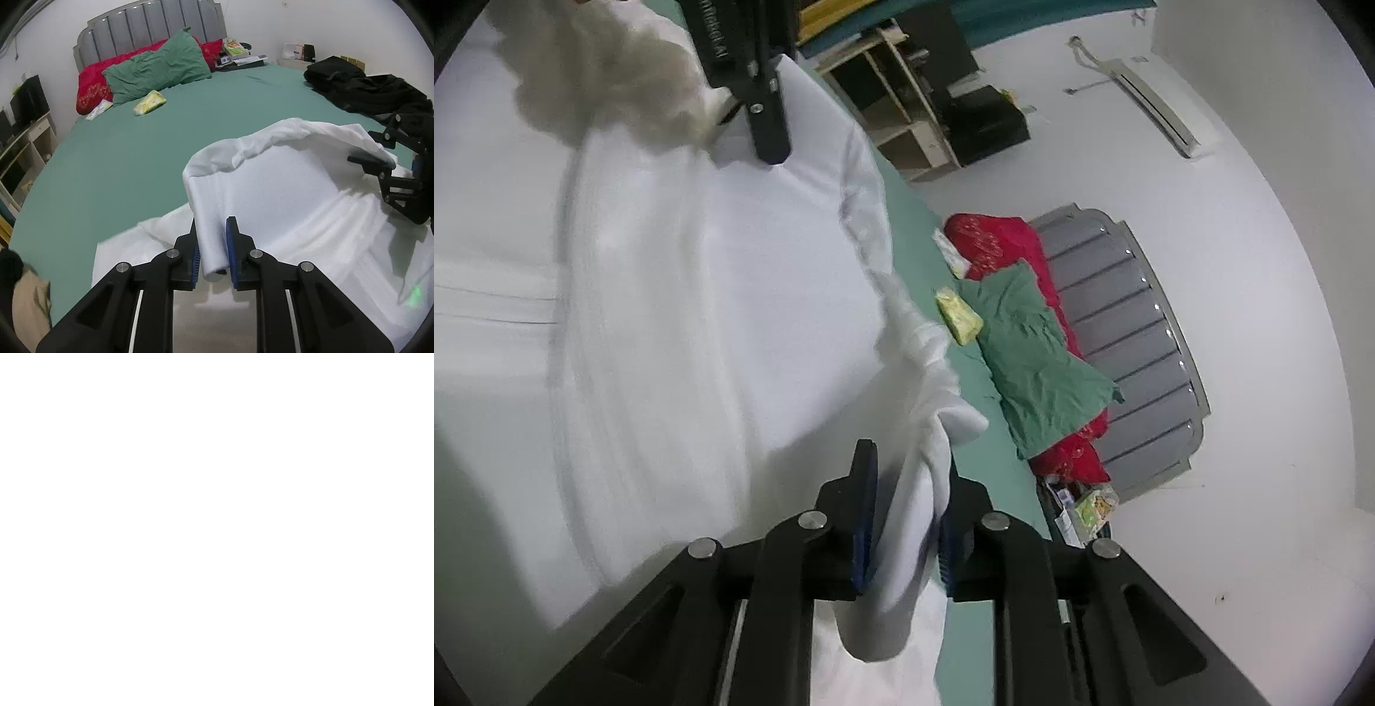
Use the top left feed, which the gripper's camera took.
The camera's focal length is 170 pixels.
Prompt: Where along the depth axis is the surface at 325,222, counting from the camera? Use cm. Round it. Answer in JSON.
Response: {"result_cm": 13}

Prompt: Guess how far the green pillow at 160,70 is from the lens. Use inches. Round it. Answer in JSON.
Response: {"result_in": 29}

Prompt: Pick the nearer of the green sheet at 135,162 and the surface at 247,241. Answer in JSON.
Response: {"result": "surface at 247,241"}

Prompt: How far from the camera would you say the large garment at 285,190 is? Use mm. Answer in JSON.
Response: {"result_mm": 154}

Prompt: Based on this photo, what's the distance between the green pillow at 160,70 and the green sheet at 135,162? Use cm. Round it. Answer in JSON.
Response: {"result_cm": 72}

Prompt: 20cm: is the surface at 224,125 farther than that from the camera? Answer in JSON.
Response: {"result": true}

